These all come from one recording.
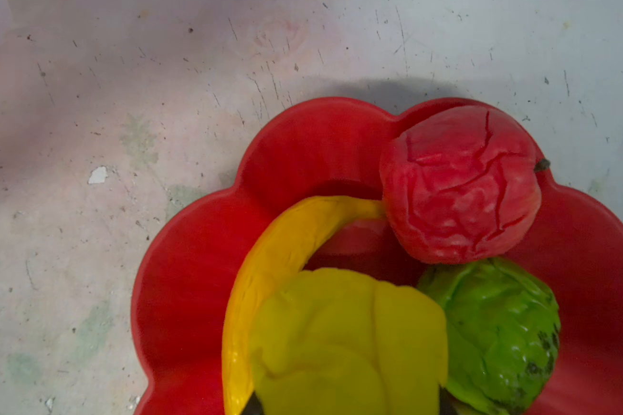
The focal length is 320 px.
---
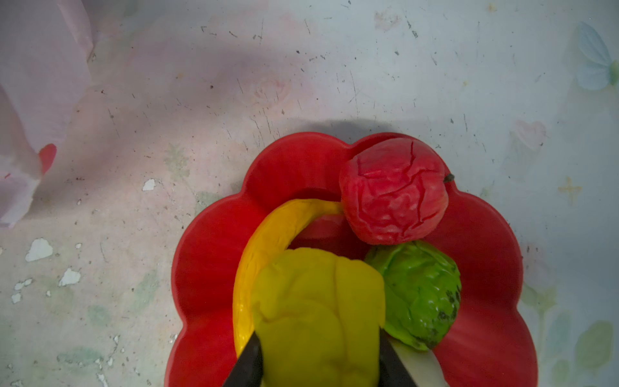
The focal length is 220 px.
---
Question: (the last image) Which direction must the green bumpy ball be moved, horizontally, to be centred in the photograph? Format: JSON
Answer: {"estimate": "left"}

